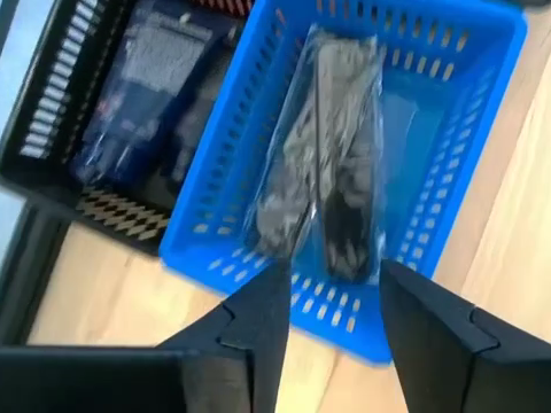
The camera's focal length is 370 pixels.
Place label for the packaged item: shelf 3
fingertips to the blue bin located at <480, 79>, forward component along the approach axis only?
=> The blue bin located at <480, 79> is 0.078 m ahead.
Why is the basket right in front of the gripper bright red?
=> It isn't red; that basket is blue.
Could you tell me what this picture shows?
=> A dark two-fingered gripper is over a plastic basket holding a clear-wrapped grey and black item, with another basket beside it on a wooden surface.
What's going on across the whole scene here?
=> Two plastic baskets with slotted sides sit close together, a blue one near the middle and a black one at the upper left. Each holds something in clear, shiny wrapping: grey and black in the blue one, dark blue in the black one. Two black gripper fingers reach in from the bottom, and light wood shows underneath.
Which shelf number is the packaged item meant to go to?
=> Shelf 3
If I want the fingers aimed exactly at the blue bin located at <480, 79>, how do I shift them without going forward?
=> 0.070 m to the right and 0.054 m up.
